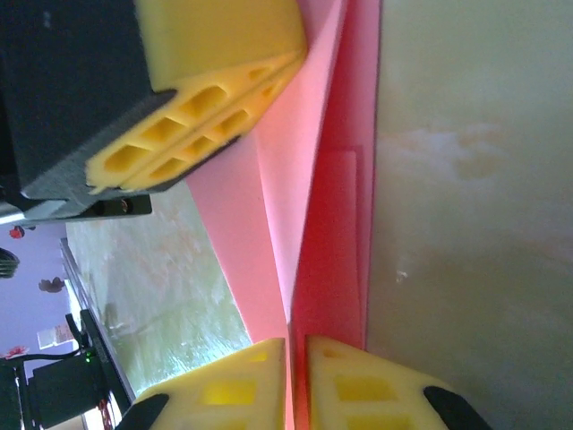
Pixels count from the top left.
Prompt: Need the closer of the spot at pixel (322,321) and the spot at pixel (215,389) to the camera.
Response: the spot at pixel (215,389)

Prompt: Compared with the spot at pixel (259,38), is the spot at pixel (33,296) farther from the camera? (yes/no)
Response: yes

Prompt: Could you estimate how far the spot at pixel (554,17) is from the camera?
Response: 49 mm

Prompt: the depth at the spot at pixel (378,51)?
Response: 72 mm

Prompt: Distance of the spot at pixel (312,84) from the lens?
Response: 84 mm

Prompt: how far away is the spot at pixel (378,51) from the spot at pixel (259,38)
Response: 25 mm

